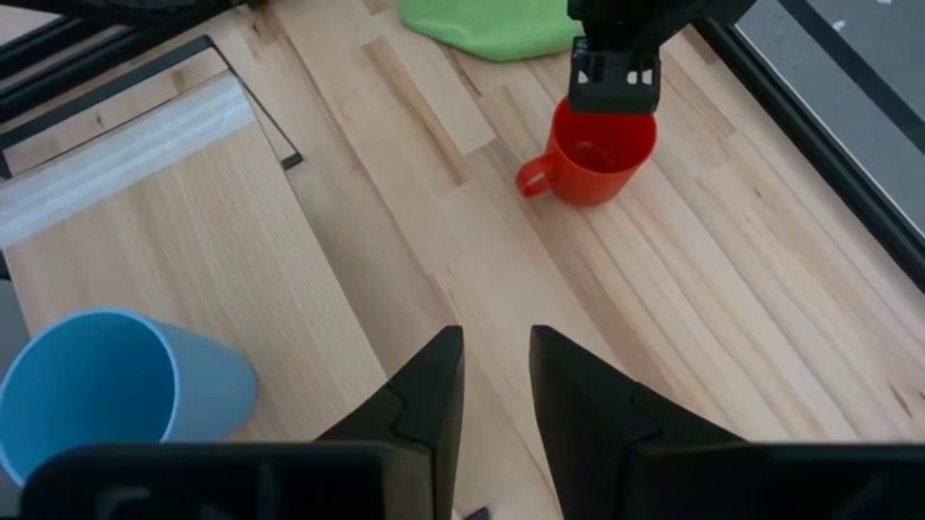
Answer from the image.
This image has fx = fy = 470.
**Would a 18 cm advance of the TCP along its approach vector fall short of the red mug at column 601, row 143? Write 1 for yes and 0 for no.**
1

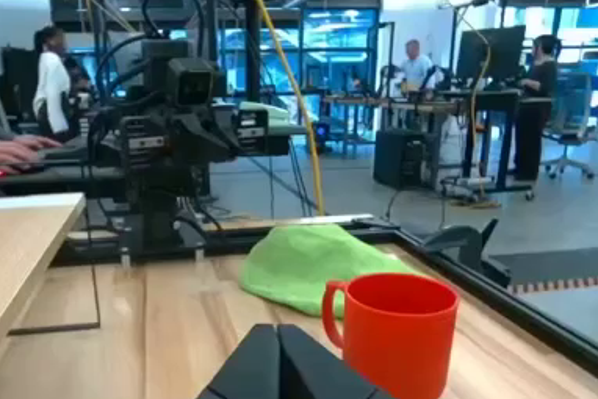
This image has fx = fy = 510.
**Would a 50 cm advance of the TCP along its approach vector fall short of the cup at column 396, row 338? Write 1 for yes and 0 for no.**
0

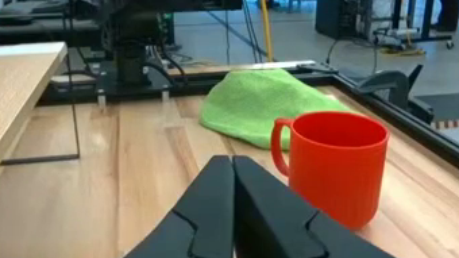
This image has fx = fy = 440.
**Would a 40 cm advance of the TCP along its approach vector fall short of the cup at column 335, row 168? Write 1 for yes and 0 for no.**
0

